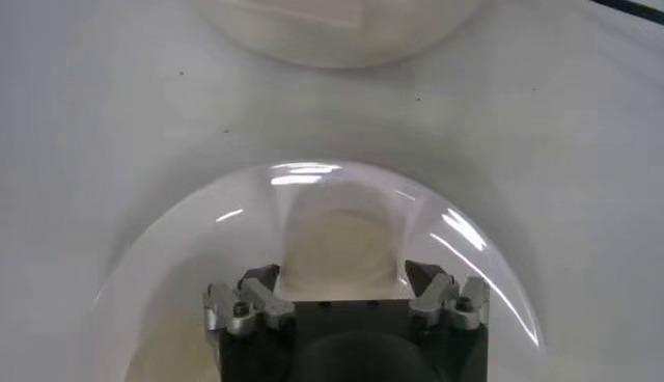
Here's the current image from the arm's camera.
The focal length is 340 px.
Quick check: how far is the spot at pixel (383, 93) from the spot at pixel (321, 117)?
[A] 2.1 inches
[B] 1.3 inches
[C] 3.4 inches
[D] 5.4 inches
[A]
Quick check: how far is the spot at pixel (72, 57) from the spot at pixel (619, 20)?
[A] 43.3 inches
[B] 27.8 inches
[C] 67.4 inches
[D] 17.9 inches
[D]
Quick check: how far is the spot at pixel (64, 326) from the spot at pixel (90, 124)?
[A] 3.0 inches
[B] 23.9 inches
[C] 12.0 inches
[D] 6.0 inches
[D]
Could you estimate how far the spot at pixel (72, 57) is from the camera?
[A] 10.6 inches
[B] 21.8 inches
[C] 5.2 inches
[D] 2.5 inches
[A]
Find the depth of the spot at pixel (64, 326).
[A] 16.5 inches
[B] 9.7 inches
[B]
